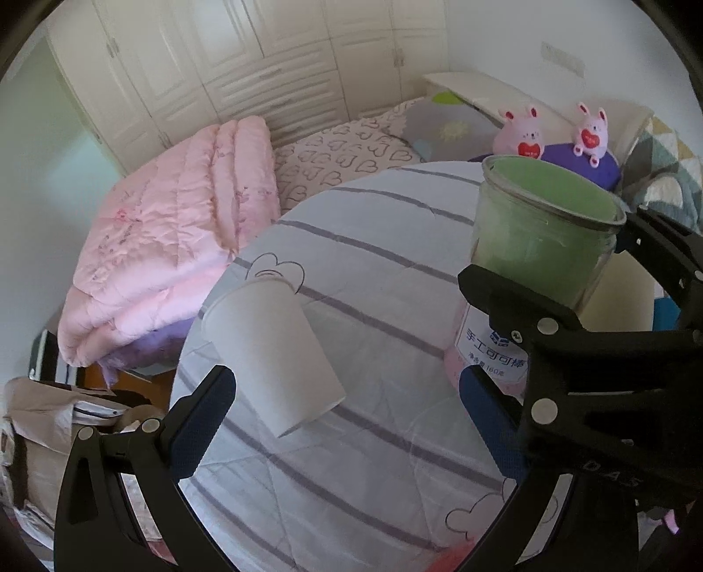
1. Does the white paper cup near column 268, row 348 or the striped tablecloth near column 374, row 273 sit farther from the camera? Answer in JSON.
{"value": "striped tablecloth"}
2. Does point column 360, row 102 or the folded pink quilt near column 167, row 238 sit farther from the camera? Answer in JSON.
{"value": "point column 360, row 102"}
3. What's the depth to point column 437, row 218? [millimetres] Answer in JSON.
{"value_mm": 241}
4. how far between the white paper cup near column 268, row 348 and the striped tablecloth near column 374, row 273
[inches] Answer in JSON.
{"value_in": 4.4}
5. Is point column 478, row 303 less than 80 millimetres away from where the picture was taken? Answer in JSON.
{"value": false}
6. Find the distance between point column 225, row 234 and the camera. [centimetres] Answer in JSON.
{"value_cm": 63.3}
